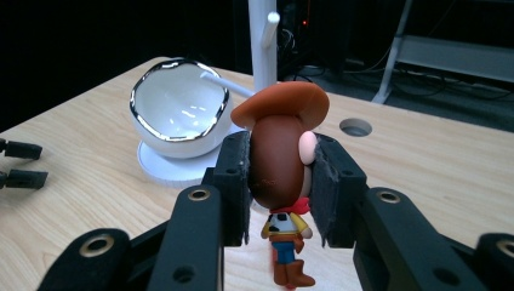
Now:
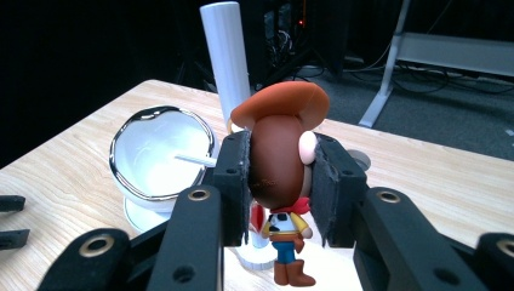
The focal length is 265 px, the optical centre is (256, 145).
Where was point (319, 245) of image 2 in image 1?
hidden
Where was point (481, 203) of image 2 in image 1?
[474, 162]
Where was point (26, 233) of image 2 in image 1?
[44, 175]
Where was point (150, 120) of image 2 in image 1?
[170, 70]
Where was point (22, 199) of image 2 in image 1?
[39, 148]
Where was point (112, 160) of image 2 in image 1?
[132, 105]
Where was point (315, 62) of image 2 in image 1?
[317, 62]
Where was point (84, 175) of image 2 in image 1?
[97, 132]
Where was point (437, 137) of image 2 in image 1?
hidden
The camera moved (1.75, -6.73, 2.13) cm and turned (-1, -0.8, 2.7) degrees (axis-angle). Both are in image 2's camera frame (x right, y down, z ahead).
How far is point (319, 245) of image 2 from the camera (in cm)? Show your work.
Match in image 1: hidden, so can't triangulate
Depth by eye ≈ 30.2 cm
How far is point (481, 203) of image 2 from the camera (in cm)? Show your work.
Match in image 1: (474, 162)
Lens distortion: small
Without the rotation = (474, 162) rotated by (1, 0.8, -2.7) degrees = (481, 147)
Shift in y = 147 - 203 = -56 px
Pixels from centre = 147 - 145 = 2 px
Depth = (focal length × move down - pixels from centre × move ahead) / shift = (265 × (-6.73) - 2 × 2.13) / (-56) = (-1783.45 - 4.26) / (-56) = -1787.71 / (-56) = 31.9 cm
